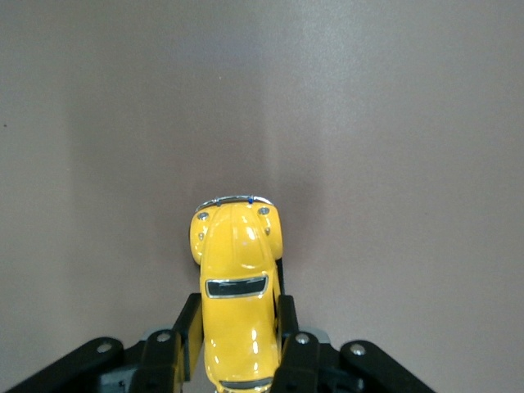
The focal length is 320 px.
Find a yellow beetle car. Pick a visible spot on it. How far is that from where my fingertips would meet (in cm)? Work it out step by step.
Where the fingertips would meet: at (243, 313), depth ~ 16.4 cm
Yellow beetle car: at (237, 286), depth ~ 14.5 cm
Forward = object depth - fingertip depth = 14.5 - 16.4 = -1.9 cm
Right of the fingertips ~ -0.1 cm
Down from the fingertips ~ -1.9 cm
Straight-line distance = sqrt(forward**2 + right**2 + down**2) = sqrt((-1.9)**2 + (-0.1)**2 + (-1.9)**2) = 2.7 cm
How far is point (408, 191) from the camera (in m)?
0.18
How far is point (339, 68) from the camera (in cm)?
17.3
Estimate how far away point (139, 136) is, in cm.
17.7
